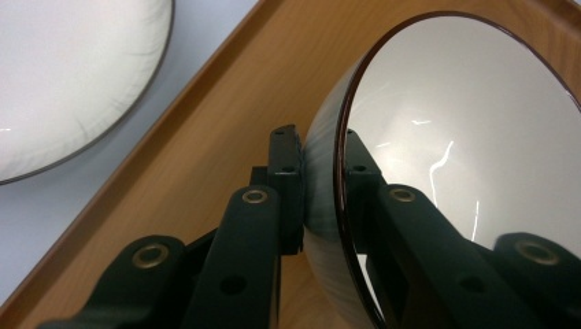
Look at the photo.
camera depth of the spot at pixel x=188, y=137 = 16.3 cm
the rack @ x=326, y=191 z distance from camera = not in this picture
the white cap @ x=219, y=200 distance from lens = not visible
bowl position in the image = x=466, y=151
